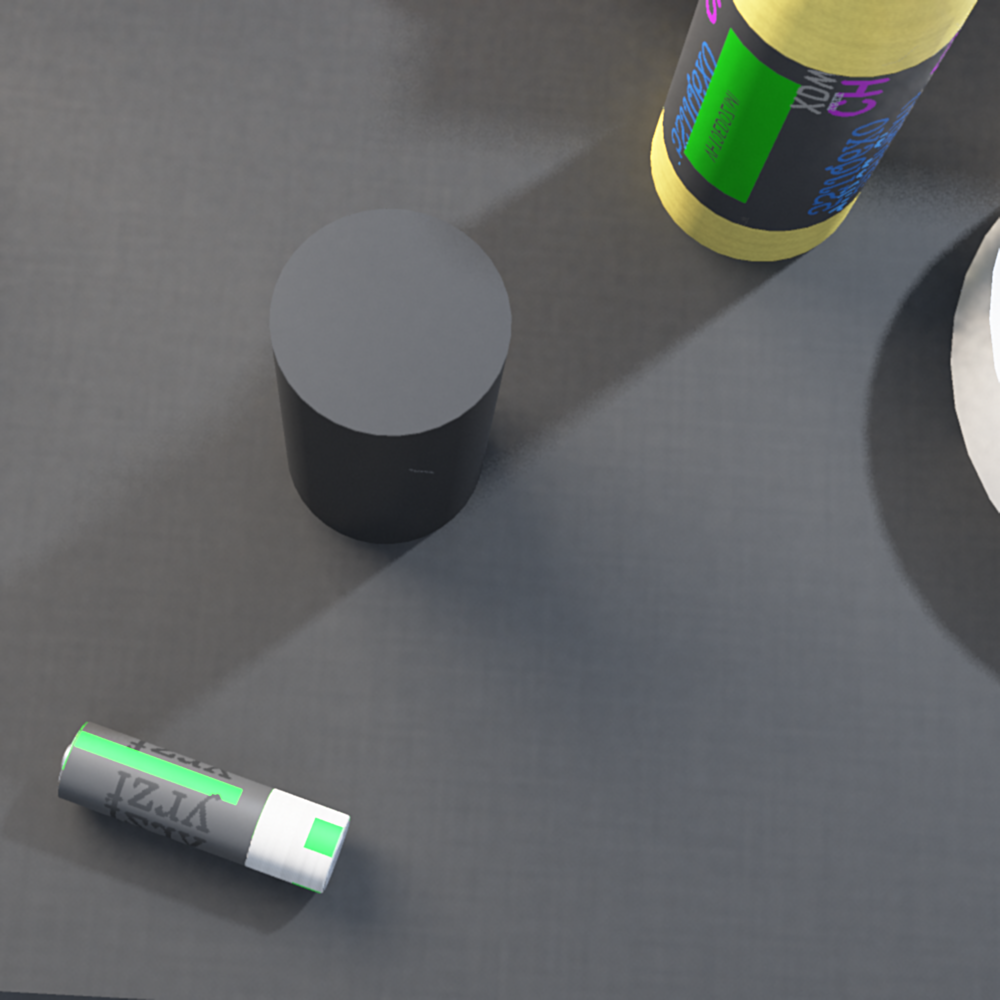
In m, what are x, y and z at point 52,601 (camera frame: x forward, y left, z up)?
(0.344, 0.083, -0.019)

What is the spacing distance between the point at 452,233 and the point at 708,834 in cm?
12.3

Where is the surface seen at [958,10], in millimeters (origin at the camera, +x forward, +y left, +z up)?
(288, -71, 76)

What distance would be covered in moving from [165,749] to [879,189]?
0.181 m

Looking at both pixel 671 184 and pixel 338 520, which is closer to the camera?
pixel 338 520

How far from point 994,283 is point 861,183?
1.23 inches

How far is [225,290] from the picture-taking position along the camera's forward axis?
0.363 meters

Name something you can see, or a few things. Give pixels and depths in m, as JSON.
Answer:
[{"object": "battery", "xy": [202, 806], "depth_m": 0.322}]

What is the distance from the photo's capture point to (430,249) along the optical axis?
0.965 feet

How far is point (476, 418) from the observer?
29.8 cm

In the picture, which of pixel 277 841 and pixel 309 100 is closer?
pixel 277 841

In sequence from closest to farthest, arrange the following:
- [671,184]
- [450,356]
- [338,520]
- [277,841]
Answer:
[450,356], [277,841], [338,520], [671,184]

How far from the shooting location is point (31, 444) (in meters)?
0.352

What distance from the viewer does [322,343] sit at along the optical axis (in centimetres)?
28.9

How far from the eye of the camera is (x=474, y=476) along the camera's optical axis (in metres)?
0.341

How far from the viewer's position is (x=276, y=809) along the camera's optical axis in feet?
1.063

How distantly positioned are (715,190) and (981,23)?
8.4 cm

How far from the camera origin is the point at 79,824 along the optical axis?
0.334 meters
